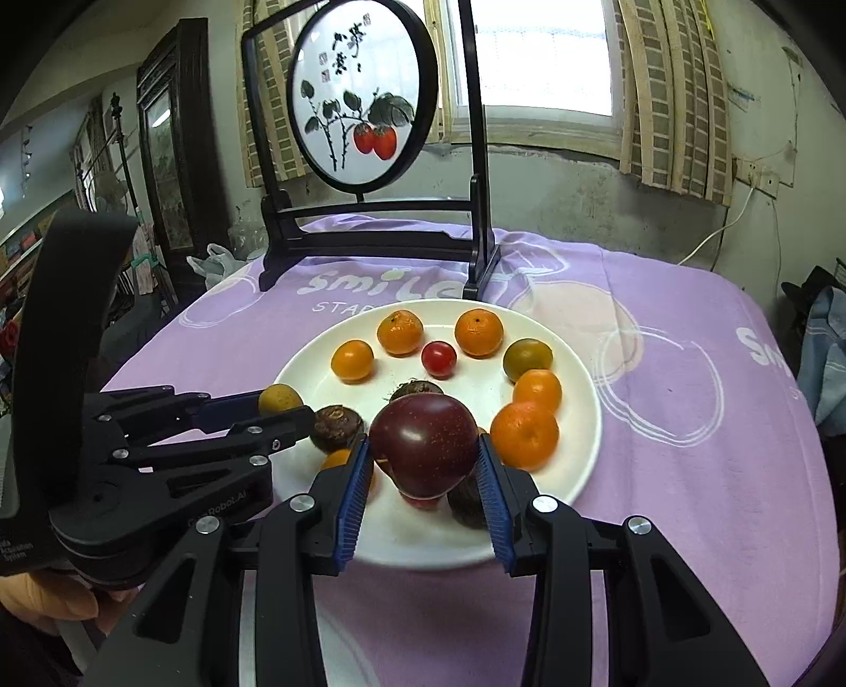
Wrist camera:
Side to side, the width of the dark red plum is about 3.5 cm.
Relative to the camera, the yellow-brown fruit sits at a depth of 16.8 cm.
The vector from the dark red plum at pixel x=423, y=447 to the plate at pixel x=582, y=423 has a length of 15.7 cm.
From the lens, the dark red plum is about 10.0 cm away.
